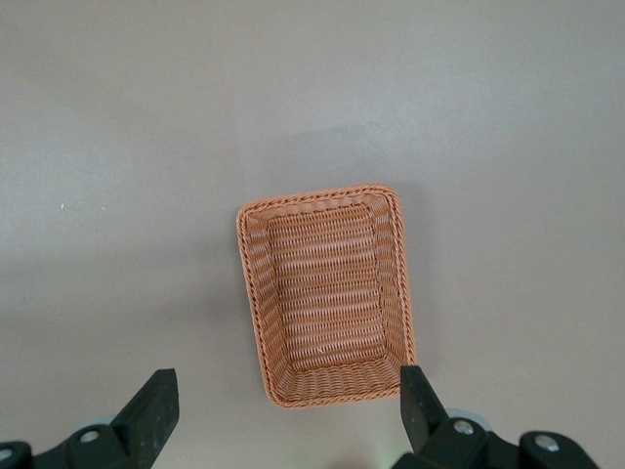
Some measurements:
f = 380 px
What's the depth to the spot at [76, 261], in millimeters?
644 mm
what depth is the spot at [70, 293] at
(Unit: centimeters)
65.4 cm
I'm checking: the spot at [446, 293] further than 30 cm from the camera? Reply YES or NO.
YES
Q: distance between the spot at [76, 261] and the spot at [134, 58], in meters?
0.351 m
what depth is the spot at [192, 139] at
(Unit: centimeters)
60.3 cm
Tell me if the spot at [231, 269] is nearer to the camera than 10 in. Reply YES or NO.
NO
